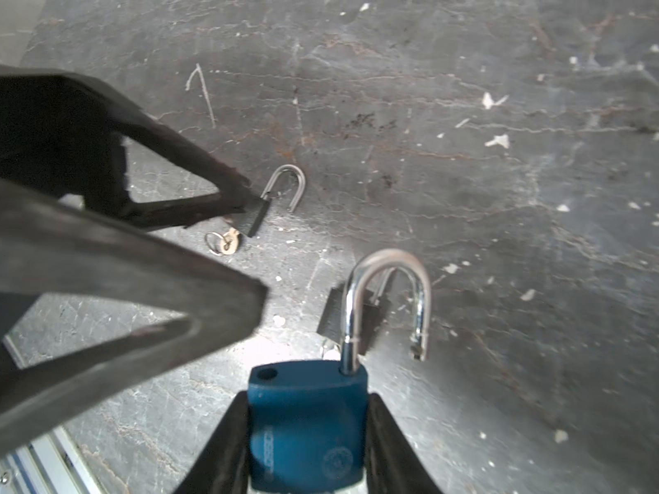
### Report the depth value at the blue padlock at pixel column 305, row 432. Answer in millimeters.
79 mm.

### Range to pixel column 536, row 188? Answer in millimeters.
157 mm.

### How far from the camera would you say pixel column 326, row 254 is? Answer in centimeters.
18.6 cm.

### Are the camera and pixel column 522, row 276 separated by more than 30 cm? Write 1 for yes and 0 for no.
0

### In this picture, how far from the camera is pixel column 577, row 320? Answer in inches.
5.7 in.

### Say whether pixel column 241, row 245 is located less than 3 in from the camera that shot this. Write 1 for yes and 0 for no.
0

